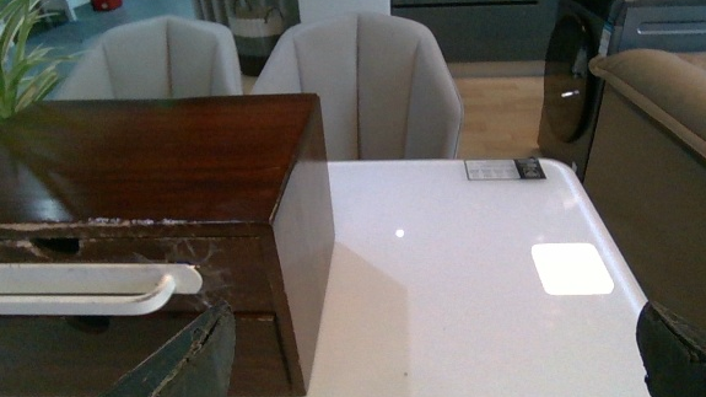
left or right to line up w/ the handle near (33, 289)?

left

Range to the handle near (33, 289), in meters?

0.377

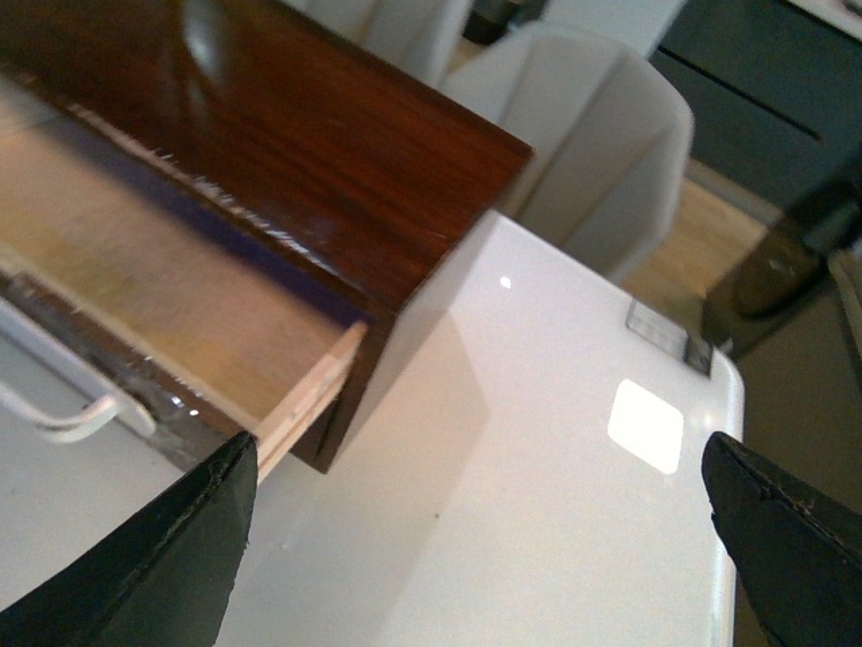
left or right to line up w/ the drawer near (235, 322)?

left

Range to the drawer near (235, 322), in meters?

0.350

